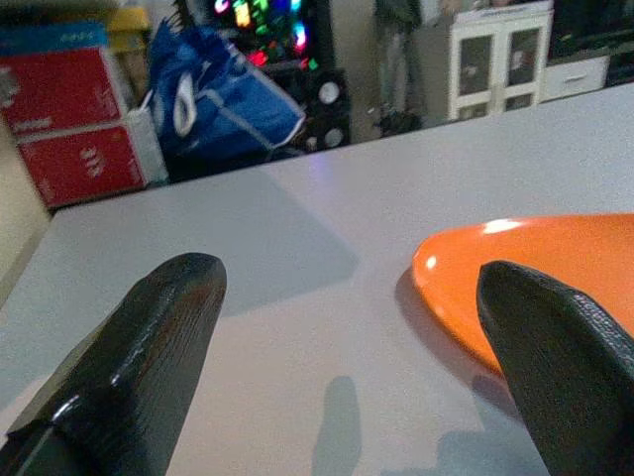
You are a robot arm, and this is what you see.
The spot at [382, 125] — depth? 92.1 cm
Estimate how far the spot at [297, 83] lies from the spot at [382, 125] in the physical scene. 24.3 cm
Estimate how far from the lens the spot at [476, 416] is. 19.4 cm
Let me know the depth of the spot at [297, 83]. 98.9 cm
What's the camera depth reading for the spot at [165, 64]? 70.4 cm
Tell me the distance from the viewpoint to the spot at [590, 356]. 6.4 cm
